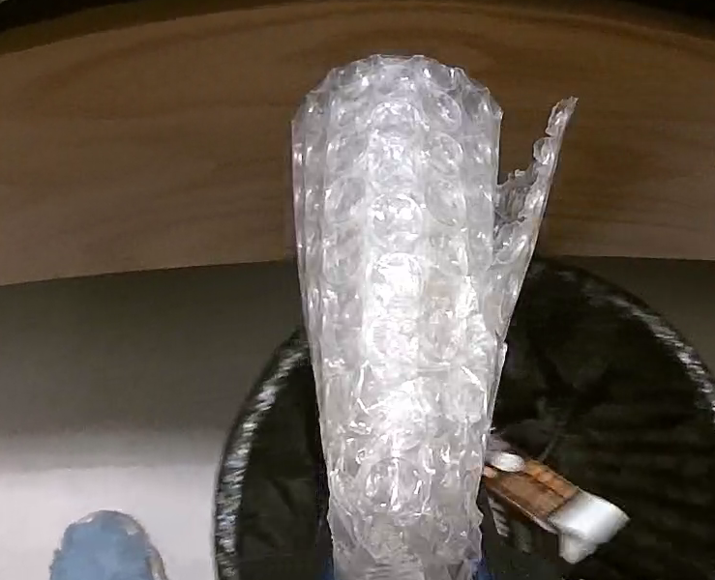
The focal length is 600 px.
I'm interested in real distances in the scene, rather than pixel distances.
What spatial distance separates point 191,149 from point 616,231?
20.6 cm

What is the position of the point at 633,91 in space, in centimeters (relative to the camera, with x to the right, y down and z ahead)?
(9.5, -7.3, 18.7)

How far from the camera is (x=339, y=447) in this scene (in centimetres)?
9.5

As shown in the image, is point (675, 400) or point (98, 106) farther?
point (675, 400)

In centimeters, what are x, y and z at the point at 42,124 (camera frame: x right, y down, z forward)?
(-11.5, -6.4, 19.1)

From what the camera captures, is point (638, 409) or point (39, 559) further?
point (39, 559)

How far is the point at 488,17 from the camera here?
0.535 feet

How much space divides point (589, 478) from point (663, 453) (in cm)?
8.0

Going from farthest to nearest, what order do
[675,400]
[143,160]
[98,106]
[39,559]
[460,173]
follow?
1. [39,559]
2. [675,400]
3. [143,160]
4. [98,106]
5. [460,173]

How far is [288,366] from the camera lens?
0.28 meters

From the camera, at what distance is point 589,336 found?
12.64 inches

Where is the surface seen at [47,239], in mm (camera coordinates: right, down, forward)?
(-153, -29, 267)

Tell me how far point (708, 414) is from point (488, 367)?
0.25m

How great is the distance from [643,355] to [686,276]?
35.1 centimetres

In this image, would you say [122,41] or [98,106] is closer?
[122,41]

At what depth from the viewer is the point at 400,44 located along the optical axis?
0.573ft

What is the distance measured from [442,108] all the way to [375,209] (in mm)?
29

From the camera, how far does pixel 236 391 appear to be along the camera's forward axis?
0.53m

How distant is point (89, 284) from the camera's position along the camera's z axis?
0.58m

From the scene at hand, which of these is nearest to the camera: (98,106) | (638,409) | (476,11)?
(476,11)

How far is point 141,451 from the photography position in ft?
1.68

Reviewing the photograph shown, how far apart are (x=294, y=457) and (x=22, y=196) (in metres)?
0.20

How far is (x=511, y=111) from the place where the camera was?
0.20 metres
